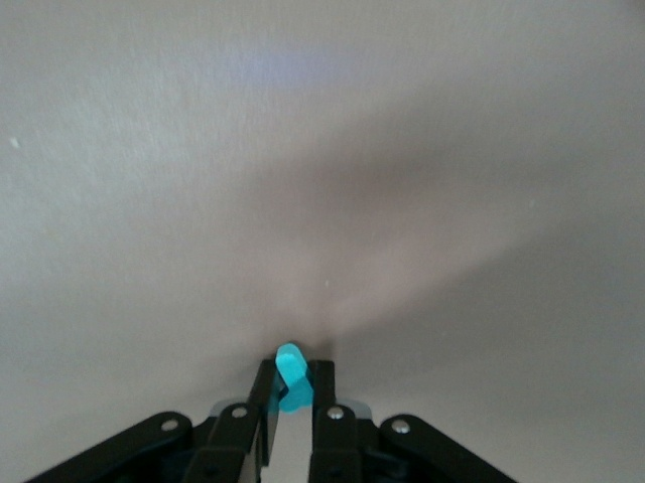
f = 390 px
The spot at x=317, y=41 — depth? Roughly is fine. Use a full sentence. The range from the camera to the spot at x=317, y=41 is 13 centimeters.
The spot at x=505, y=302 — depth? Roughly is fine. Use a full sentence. The range from the camera to the spot at x=505, y=302 is 15 centimeters.
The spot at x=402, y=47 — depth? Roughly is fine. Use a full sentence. The range from the camera to the spot at x=402, y=47 is 13 centimeters.
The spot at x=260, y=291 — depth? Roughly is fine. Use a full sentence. The range from the camera to the spot at x=260, y=291 is 15 centimeters.
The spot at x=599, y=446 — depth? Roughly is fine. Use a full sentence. The range from the camera to the spot at x=599, y=446 is 17 centimeters.
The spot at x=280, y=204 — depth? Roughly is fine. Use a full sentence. The range from the camera to the spot at x=280, y=204 is 14 centimeters.
